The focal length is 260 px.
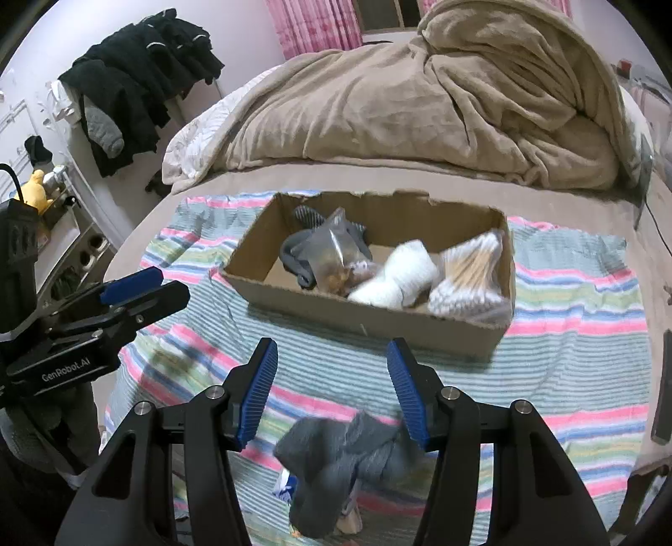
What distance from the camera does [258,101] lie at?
560mm

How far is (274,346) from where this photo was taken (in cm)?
11.4

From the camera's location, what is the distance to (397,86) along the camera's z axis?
1.213 ft

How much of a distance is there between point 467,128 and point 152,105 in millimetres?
1645

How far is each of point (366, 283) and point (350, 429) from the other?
0.121 m

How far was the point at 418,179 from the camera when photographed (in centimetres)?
41.4

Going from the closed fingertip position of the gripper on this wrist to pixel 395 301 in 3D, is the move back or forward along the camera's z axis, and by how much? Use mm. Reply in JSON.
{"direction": "forward", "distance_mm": 79}

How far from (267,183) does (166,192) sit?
59.47 inches

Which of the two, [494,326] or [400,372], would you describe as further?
[494,326]

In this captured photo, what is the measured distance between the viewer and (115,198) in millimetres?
1215

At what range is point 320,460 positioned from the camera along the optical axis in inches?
5.74

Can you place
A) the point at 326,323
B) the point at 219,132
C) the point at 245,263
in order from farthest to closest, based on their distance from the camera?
the point at 219,132 → the point at 245,263 → the point at 326,323

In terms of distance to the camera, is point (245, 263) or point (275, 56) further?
point (275, 56)

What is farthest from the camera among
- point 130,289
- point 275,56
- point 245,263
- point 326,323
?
point 275,56

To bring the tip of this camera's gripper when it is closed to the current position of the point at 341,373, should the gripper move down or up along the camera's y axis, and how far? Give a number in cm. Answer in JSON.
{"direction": "down", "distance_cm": 5.0}

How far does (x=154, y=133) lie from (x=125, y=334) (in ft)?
4.585

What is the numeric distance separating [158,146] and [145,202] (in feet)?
1.364

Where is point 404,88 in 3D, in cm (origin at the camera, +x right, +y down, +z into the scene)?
(13.0, -33.7, 36.6)

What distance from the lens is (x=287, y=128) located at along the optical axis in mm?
484

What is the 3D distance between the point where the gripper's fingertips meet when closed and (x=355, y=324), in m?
0.087

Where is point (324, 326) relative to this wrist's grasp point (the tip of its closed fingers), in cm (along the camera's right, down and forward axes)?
(-0.8, 1.3, 11.6)

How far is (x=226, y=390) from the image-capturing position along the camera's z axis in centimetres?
7.6

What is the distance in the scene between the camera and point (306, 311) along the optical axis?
0.748 ft

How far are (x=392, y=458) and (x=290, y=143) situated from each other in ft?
1.856

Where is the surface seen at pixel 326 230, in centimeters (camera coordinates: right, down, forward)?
(-0.6, -4.2, 24.0)

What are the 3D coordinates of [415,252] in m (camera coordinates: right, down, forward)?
(0.074, -0.020, 0.222)

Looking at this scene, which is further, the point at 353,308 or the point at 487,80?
the point at 487,80
